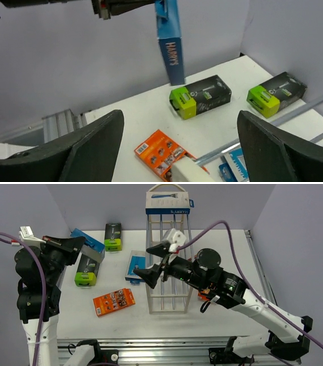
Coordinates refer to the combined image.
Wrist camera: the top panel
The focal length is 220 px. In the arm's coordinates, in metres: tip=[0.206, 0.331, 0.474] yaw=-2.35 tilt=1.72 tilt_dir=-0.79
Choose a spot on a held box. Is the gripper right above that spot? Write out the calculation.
Held box: pixel (170, 38)
Going straight down, the gripper lands at: (182, 171)
Error right in the picture ≈ -0.013 m
Error up in the picture ≈ 0.174 m
Picture right, in the arm's axes = (cos(yaw), sin(yaw)) = (cos(-2.35), sin(-2.35)) = (-0.703, -0.711)
Picture up, in the arm's axes = (-sin(yaw), cos(yaw)) = (0.711, -0.703)
Move = error right × picture right + error up × picture up = -0.013 × (-0.703, -0.711) + 0.174 × (0.711, -0.703) = (0.133, -0.113) m
New position = tip + move = (0.206, 0.331) + (0.133, -0.113) = (0.339, 0.218) m
Distance to move = √(0.133² + (-0.113)²) = 0.175 m
Lined up (within 0.02 m)? 0.175 ≥ 0.02, so no
